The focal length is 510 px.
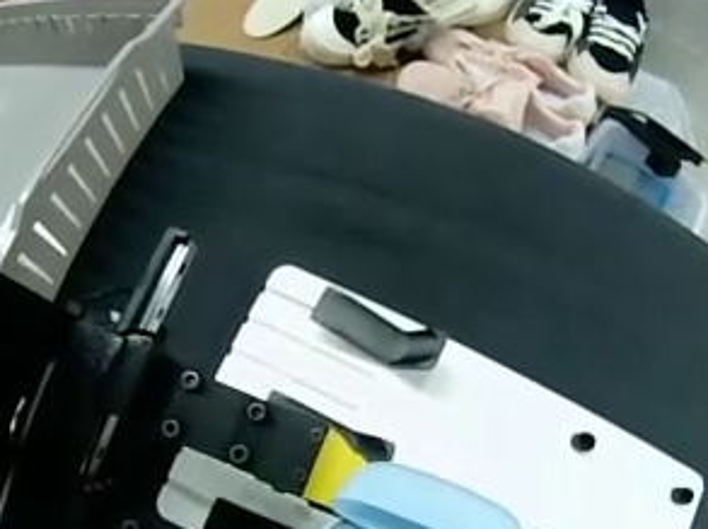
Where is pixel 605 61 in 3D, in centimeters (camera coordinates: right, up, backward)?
(35.8, 32.6, -65.4)

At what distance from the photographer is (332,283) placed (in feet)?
0.95

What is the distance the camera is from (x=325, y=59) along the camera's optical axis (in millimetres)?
677

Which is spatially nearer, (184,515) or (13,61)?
(184,515)

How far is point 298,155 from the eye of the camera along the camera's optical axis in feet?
1.11

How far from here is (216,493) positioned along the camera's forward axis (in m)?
0.24

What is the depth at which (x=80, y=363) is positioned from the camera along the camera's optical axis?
0.12 metres

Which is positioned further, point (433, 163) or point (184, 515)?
point (433, 163)

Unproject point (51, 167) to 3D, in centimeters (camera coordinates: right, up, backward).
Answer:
(-16.3, 6.4, -24.6)

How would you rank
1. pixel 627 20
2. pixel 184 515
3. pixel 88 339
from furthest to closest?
pixel 627 20 → pixel 184 515 → pixel 88 339

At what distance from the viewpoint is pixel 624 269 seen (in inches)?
12.17

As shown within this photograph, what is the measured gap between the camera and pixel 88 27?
34.2 centimetres

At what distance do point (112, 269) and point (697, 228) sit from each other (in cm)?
111.5

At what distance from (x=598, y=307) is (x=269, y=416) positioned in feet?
0.81

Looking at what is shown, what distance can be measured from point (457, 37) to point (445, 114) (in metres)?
0.37

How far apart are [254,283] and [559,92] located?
20.36 inches

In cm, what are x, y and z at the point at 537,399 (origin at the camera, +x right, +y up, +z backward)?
(10.3, -7.2, -26.5)

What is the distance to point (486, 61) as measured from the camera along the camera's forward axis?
0.62 meters

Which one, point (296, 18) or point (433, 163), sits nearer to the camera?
point (433, 163)

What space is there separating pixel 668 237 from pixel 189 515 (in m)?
0.36

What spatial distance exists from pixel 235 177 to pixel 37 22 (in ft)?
0.82

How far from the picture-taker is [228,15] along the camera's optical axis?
2.451 ft

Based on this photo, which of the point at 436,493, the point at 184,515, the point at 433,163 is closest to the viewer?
the point at 436,493
